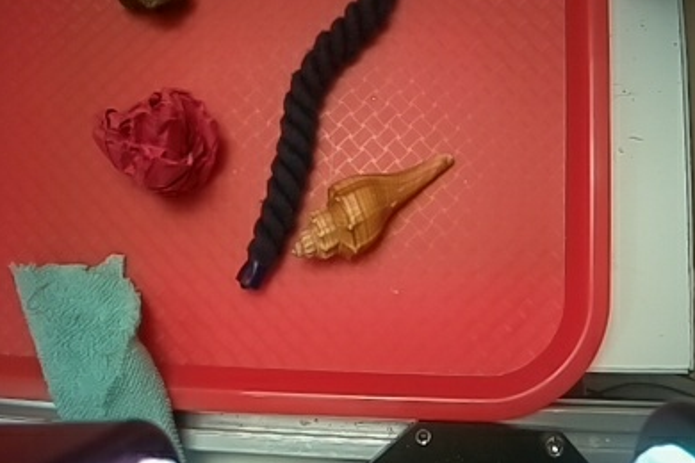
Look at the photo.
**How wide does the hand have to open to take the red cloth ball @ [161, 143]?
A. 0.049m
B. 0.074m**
A.

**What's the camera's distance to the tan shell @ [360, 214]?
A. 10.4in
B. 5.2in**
A.

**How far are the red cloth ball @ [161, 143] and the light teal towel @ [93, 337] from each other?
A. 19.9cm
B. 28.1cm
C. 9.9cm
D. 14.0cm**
C.

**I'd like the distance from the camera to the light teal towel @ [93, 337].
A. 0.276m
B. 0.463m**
A.

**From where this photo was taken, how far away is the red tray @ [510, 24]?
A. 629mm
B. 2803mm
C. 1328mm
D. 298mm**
D.

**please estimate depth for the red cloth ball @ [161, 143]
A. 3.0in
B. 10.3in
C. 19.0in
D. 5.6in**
B.

